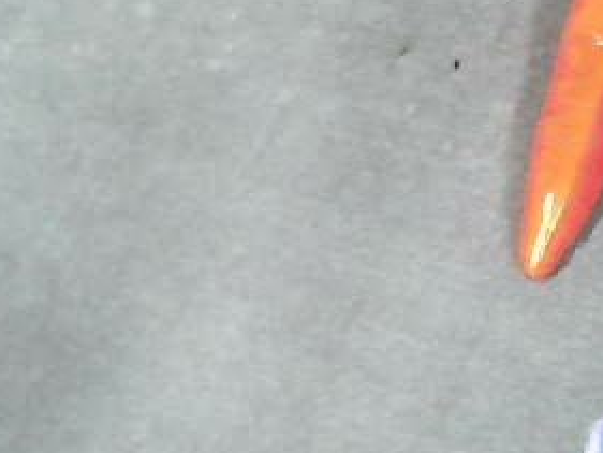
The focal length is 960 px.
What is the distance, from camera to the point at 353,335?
37.1 centimetres

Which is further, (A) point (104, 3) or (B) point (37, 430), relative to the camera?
(A) point (104, 3)

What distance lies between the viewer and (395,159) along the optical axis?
39.8 cm

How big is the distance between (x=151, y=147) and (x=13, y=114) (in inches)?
2.97

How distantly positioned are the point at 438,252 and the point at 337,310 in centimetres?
4.5

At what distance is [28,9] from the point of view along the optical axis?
48.0cm

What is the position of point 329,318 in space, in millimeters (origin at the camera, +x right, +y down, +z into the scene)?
(11, 36, 375)

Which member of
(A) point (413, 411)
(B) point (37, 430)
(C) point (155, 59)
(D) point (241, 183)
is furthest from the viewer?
(C) point (155, 59)

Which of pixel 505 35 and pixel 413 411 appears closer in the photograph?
pixel 413 411

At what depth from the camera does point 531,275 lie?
0.358m

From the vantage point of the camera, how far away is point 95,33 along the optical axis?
46.3 cm

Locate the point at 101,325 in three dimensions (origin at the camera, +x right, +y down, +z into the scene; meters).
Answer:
(-0.083, 0.041, 0.396)

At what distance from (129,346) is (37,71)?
6.02 inches

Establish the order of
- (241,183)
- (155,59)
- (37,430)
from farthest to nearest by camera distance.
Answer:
(155,59) → (241,183) → (37,430)

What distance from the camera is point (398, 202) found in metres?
0.390

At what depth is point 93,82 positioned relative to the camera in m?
0.450

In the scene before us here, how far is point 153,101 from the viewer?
437 mm

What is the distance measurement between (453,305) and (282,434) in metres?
0.081

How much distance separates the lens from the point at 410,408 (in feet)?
1.160

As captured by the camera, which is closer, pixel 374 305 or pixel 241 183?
pixel 374 305

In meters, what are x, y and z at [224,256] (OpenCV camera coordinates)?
(-0.032, 0.012, 0.396)

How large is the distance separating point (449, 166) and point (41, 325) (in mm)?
181
